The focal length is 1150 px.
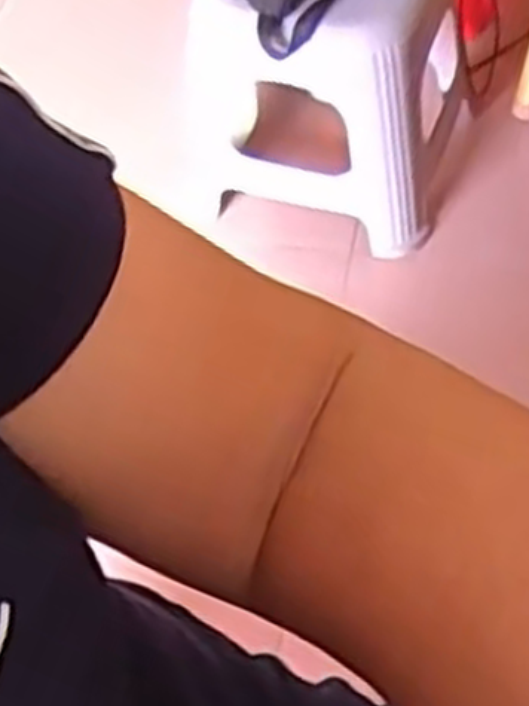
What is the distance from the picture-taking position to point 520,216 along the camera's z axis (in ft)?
5.309

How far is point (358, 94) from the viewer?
1.236 meters

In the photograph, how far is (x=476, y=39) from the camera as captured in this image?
5.195 ft

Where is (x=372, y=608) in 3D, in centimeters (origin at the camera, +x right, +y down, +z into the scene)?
(2.8, 6.6, 30.3)

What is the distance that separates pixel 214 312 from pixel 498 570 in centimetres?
10.7

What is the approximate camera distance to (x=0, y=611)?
0.828ft

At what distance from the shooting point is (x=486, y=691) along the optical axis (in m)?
0.283

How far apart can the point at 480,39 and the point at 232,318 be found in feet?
4.483

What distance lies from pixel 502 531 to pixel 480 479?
1.8cm

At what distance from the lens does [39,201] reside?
284 millimetres

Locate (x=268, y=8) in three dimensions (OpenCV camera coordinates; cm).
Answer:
(0.4, -37.0, 120.7)

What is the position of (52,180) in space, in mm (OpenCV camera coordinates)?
(-53, -44, 290)

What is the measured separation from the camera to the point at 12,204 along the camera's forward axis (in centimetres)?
27.5

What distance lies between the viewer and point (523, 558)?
0.278 metres

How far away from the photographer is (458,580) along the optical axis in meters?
0.286
